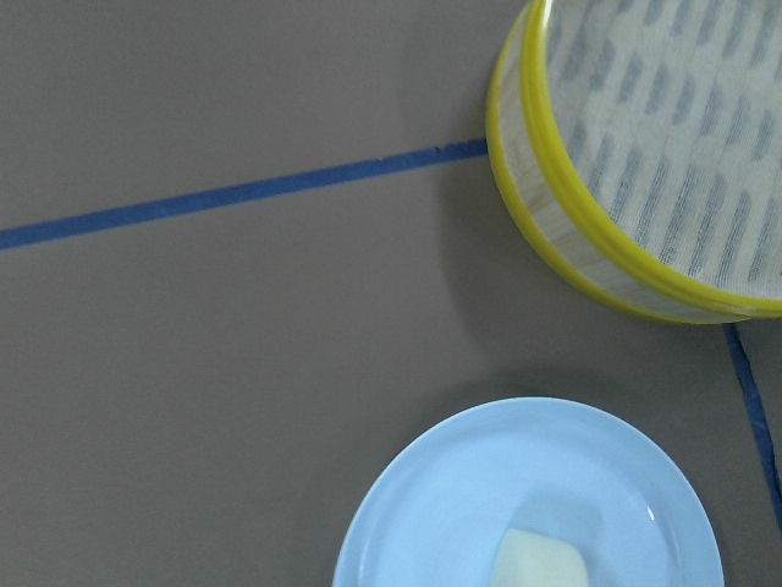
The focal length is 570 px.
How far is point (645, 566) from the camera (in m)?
0.280
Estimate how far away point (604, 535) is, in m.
0.282
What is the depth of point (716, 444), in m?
0.298
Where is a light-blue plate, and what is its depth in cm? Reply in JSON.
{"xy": [552, 467], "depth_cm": 28.3}
